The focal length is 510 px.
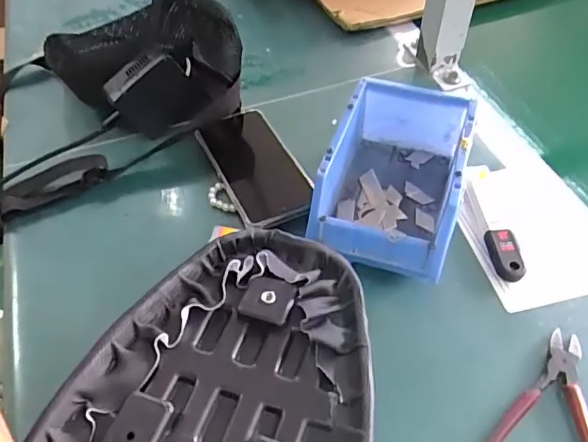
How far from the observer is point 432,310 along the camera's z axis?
440 millimetres

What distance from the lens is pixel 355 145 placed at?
551 millimetres

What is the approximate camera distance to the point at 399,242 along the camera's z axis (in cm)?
42.3

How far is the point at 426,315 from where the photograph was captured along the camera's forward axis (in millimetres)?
437

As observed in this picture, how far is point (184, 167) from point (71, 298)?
0.173 metres

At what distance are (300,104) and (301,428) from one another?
42.0 cm

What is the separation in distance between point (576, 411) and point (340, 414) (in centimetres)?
18.9

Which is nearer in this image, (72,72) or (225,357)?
(225,357)

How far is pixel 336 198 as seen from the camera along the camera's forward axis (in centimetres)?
51.4

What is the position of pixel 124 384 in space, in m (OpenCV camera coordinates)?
(-0.105, 0.101, 0.317)

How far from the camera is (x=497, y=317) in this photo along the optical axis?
42.8 cm

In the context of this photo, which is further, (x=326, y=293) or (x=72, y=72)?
(x=72, y=72)

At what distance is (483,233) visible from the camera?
48.0 centimetres

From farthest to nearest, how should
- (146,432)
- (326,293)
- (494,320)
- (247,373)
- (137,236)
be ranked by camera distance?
(137,236) → (494,320) → (326,293) → (247,373) → (146,432)

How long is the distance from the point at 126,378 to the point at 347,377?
0.452 ft

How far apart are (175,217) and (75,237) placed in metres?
0.100

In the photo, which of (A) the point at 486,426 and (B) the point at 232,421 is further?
(A) the point at 486,426

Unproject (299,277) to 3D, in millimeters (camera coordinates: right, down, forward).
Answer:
(4, 40, 362)

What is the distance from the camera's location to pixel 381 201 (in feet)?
1.674

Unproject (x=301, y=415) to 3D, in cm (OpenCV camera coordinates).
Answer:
(0.5, 11.7, 30.6)

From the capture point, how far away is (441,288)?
17.70 inches

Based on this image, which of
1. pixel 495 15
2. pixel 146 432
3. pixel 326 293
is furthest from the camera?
pixel 495 15

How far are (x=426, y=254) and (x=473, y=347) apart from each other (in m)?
0.084
